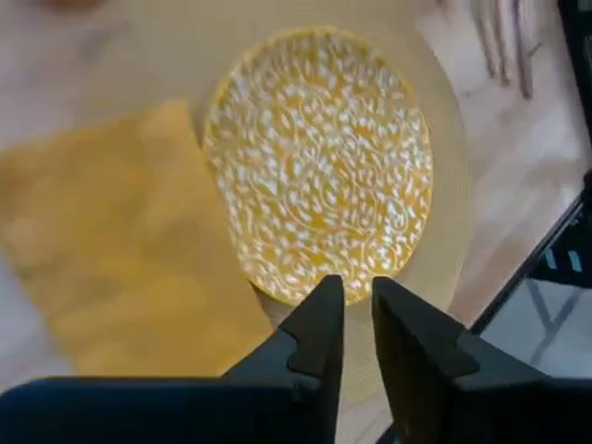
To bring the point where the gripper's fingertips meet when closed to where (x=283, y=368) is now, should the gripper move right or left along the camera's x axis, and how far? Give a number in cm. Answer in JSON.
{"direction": "left", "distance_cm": 1.8}

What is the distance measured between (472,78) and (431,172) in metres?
0.128

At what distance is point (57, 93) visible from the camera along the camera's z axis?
237mm

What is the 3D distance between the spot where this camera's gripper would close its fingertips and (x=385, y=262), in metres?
0.253

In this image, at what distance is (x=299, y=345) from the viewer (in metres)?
0.066

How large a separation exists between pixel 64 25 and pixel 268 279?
0.665 feet

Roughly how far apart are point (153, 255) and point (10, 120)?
108 millimetres

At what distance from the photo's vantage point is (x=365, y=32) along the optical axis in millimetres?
338

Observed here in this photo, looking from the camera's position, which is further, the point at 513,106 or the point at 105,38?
the point at 513,106

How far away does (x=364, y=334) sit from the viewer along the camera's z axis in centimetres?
36.1

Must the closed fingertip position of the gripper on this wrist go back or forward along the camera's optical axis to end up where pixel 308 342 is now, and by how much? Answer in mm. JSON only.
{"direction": "back", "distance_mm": 41}

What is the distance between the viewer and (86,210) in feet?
0.783

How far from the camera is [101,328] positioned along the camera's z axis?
25.0 centimetres

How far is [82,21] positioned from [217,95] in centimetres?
8.6

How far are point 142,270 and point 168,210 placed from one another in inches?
1.64

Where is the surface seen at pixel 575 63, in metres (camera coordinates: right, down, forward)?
(0.379, -0.215, 0.517)

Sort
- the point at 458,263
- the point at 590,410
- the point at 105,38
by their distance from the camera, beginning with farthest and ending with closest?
the point at 458,263
the point at 105,38
the point at 590,410

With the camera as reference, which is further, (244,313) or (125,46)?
(244,313)

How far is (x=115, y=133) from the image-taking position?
24.2 centimetres

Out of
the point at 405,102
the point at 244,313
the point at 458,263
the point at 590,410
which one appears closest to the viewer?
the point at 590,410

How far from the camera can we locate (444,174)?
399mm

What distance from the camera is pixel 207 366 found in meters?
0.287

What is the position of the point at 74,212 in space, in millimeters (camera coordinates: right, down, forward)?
(-127, -5, 235)

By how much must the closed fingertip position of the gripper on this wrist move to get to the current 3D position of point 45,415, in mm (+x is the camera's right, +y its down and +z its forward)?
(-39, -3, -72)

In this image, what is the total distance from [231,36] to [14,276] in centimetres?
20.3

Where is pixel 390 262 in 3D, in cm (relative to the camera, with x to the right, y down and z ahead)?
(8.5, 3.6, 35.4)
